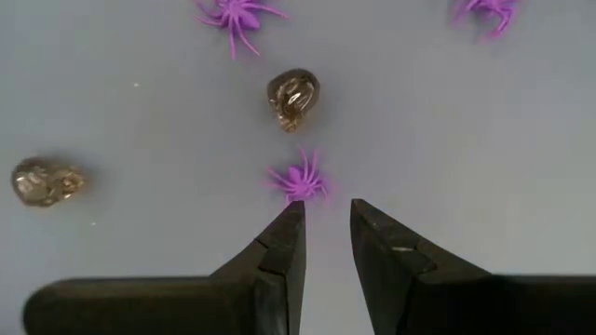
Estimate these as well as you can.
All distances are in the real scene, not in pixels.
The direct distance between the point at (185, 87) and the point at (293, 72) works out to 0.044 m.
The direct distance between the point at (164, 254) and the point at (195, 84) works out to 0.080 m.
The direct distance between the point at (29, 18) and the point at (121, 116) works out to 0.045 m.
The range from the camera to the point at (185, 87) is 0.121 m.
